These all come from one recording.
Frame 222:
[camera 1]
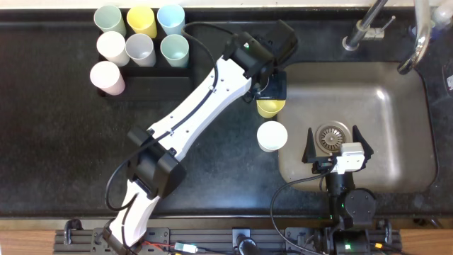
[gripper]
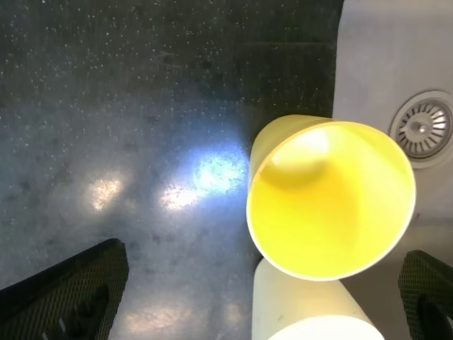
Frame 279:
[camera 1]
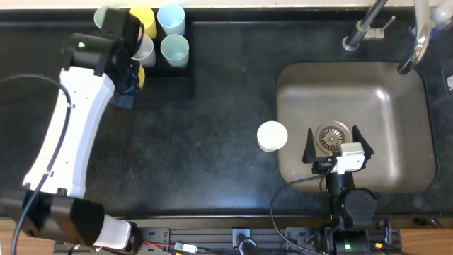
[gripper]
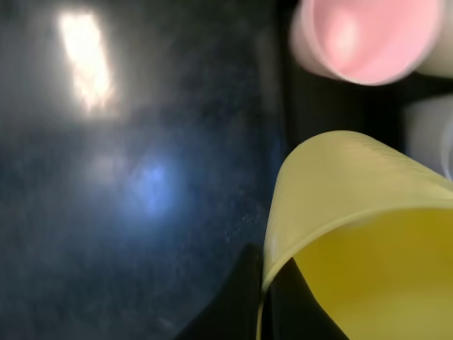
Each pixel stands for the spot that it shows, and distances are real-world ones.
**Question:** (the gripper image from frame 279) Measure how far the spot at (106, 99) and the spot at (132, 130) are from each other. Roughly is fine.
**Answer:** 0.03 metres

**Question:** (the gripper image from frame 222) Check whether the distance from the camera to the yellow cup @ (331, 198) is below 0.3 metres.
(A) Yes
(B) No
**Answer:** A

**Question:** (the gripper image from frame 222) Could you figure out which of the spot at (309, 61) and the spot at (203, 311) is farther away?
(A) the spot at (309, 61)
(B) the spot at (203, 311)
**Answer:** B

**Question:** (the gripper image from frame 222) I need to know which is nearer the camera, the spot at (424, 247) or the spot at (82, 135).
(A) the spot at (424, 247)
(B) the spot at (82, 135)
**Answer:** B

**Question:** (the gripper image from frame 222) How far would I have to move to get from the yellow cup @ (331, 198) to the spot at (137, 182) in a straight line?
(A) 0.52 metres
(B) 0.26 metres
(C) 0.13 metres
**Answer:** C

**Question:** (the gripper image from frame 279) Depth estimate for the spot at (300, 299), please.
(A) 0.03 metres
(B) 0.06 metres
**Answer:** B

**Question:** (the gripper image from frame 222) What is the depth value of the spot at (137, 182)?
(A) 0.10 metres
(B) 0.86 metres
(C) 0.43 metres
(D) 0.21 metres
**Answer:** D

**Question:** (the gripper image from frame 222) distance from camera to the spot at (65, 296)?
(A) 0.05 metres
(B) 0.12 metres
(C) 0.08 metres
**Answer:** C

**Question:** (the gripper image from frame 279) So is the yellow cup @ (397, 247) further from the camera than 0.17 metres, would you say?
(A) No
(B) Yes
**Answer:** A

